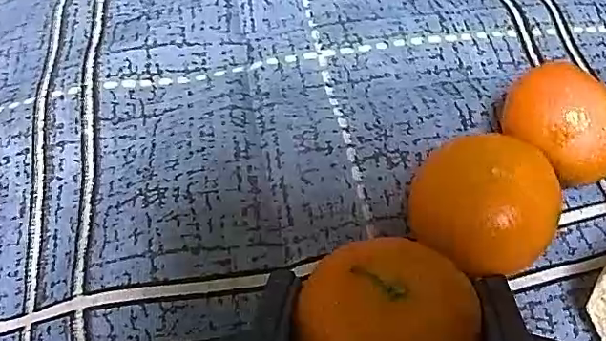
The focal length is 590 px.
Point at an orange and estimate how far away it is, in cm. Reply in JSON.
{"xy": [387, 329], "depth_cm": 9.5}
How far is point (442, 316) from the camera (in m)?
0.10
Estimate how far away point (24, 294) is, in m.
0.12
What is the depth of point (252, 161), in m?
0.15
